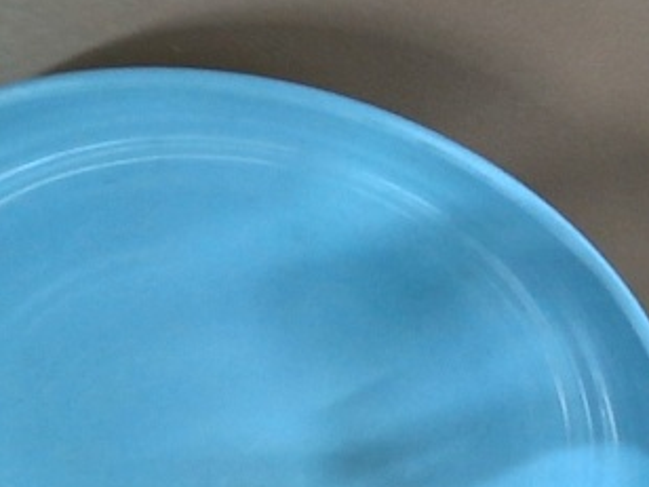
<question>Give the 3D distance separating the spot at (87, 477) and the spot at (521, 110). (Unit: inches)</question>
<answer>4.8</answer>
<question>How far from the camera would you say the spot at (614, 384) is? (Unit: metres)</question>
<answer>0.156</answer>
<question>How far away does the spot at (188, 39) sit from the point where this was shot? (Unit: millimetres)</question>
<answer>147</answer>
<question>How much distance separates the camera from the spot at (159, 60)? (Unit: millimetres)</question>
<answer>149</answer>
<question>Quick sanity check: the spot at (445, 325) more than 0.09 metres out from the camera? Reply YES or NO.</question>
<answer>YES</answer>
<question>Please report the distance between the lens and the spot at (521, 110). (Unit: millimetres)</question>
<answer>150</answer>
